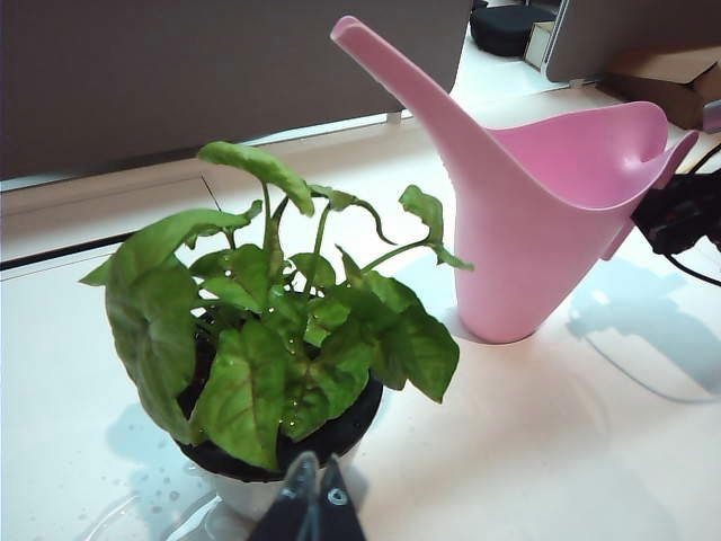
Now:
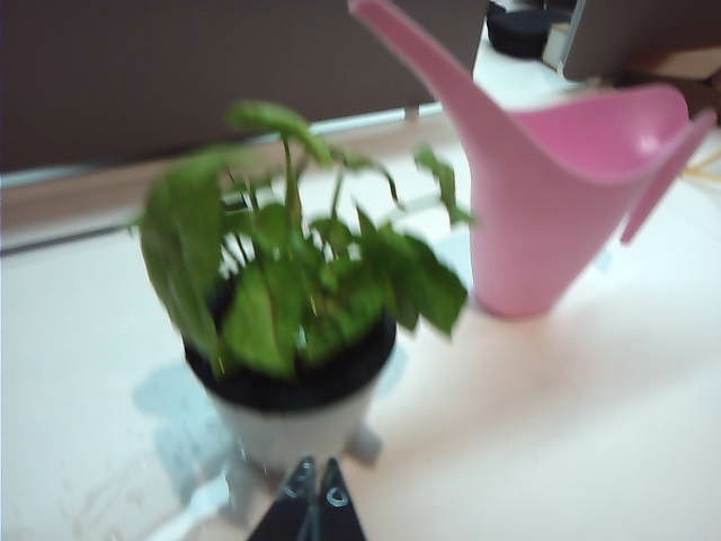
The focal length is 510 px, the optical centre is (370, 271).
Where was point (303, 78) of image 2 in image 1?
[281, 85]
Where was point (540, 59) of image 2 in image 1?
[522, 58]
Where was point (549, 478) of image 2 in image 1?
[541, 513]
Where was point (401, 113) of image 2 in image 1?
[383, 117]
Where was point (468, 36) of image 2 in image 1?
[450, 40]
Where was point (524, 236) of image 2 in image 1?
[514, 262]
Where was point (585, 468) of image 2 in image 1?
[577, 501]
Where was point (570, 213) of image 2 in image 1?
[561, 241]
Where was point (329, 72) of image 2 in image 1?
[308, 79]
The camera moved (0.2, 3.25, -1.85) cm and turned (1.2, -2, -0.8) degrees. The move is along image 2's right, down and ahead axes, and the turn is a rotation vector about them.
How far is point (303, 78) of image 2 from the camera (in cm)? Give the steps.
Same point in image 1: (281, 85)
Lens distortion: small
Without the rotation = (281, 85) rotated by (-1.2, 2, 0.8) degrees = (302, 97)
Parallax in y = 97 − 78 = 19 px
Pixels from centre = 97 − 271 = -174 px
Depth = (focal length × move down − pixels from centre × move ahead) / parallax = (510 × 3.25 − (-174) × (-1.85)) / 19 = (1657.5 − 321.9) / 19 = 1335.6 / 19 = 70.3 cm
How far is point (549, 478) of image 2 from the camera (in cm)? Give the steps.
Same point in image 1: (541, 513)
Lens distortion: small
Without the rotation = (541, 513) rotated by (-1.2, 2, 0.8) degrees = (559, 532)
Parallax in y = 532 − 478 = 54 px
Pixels from centre = 532 − 271 = 261 px
Depth = (focal length × move down − pixels from centre × move ahead) / parallax = (510 × 3.25 − 261 × (-1.85)) / 54 = (1657.5 − (-482.85)) / 54 = 2140.35 / 54 = 39.6 cm
